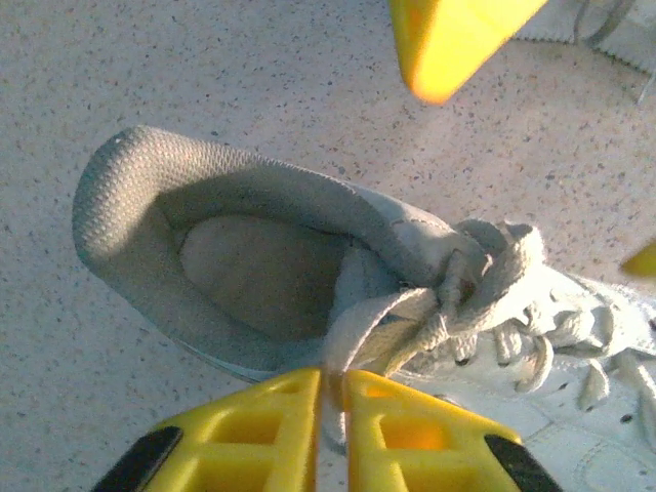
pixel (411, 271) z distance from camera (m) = 0.103
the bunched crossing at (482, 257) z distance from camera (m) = 0.109
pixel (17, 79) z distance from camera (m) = 0.275
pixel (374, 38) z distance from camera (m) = 0.263
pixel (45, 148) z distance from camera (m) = 0.256
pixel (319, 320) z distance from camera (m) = 0.205
